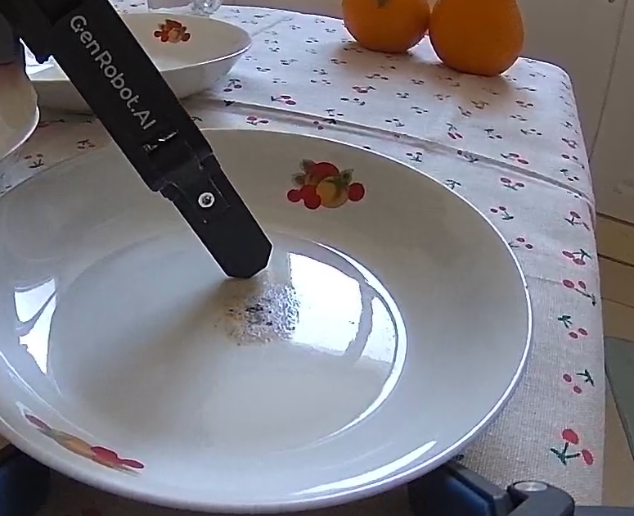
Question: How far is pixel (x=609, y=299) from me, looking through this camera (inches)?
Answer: I'd say 46.3 in.

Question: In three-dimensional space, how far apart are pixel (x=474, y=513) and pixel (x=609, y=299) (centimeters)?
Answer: ~122.5 cm

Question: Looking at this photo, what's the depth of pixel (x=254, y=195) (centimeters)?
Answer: About 25.1 cm.

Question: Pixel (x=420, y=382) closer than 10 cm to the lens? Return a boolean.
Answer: False

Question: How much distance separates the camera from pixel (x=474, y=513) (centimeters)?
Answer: Roughly 10.4 cm.

